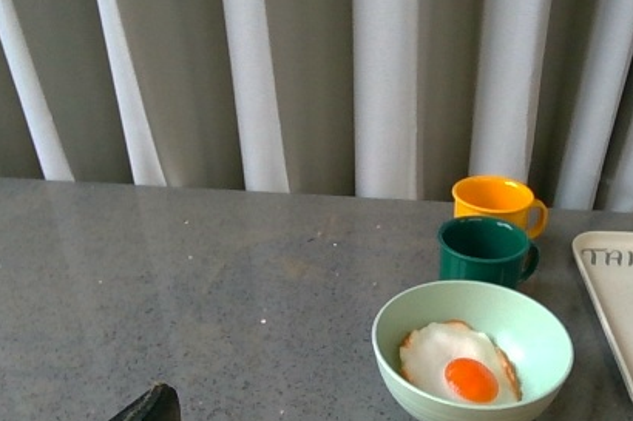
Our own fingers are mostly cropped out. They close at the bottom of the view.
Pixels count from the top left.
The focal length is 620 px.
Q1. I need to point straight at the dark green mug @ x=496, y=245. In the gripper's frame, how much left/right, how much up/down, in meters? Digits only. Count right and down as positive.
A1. 0.103, 0.171

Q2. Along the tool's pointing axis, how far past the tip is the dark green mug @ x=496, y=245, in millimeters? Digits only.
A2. 392

